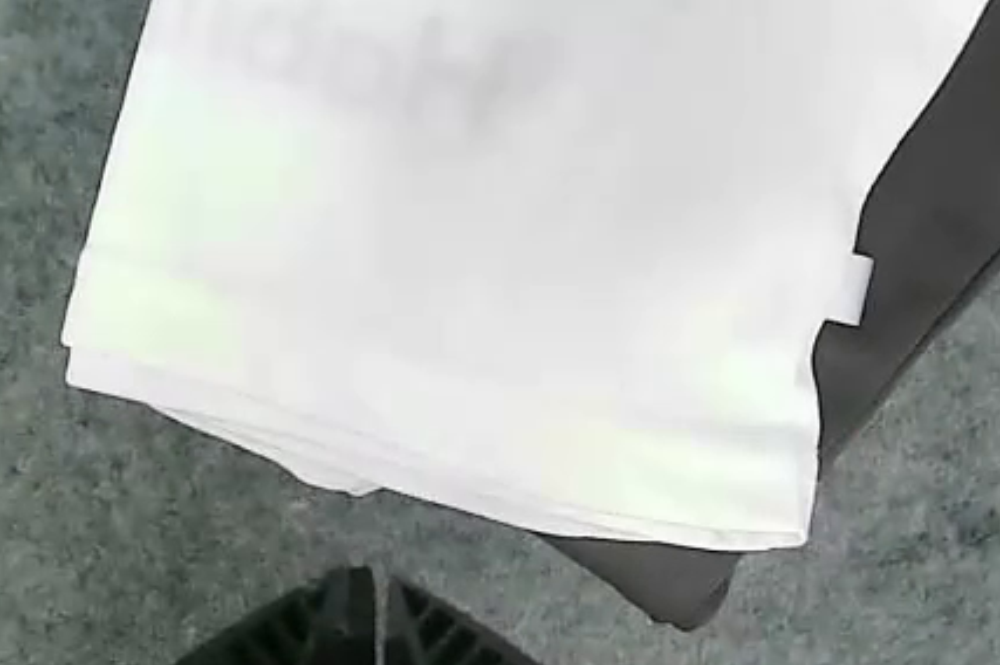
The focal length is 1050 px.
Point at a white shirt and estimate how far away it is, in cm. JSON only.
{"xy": [546, 174], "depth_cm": 19.9}
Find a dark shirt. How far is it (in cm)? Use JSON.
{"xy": [991, 174], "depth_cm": 21.2}
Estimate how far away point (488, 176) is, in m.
0.20
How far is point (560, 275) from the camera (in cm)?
19.8
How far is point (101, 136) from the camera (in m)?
0.24
